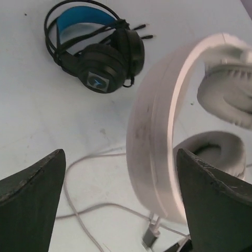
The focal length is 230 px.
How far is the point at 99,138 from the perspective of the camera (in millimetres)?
461

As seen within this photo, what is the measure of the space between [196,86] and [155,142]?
453 mm

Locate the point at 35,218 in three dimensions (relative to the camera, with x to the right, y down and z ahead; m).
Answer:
(-0.039, 0.040, 0.097)

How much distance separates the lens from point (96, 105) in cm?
47.7

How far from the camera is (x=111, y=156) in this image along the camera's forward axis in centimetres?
45.9

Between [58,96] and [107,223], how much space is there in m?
0.265

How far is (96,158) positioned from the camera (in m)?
0.449

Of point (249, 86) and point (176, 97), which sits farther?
point (249, 86)

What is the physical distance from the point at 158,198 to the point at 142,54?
331mm

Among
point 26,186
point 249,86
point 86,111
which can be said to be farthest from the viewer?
point 86,111

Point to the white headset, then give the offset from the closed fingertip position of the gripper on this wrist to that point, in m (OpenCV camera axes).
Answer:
(152, 137), offset (0.023, -0.010, 0.018)

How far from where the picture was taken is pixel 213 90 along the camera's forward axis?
0.240 metres

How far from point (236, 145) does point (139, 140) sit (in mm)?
145

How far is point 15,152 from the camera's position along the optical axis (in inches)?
15.92

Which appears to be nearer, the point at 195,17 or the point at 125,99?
the point at 125,99

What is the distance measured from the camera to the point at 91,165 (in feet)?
1.447

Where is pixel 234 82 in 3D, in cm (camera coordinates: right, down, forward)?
(10.6, -4.2, 21.9)

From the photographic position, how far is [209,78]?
236 millimetres
